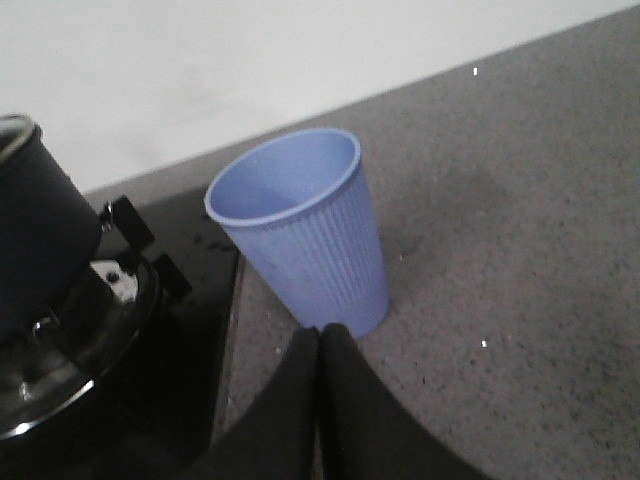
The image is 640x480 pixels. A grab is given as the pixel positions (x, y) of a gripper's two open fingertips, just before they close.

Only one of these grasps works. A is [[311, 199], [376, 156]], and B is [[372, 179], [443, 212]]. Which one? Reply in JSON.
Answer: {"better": "A", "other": "finger_hits_object"}

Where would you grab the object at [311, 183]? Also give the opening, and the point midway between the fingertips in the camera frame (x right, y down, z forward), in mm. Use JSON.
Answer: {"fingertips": [[240, 276], [387, 185]], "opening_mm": 90, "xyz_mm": [-3, 0, 247]}

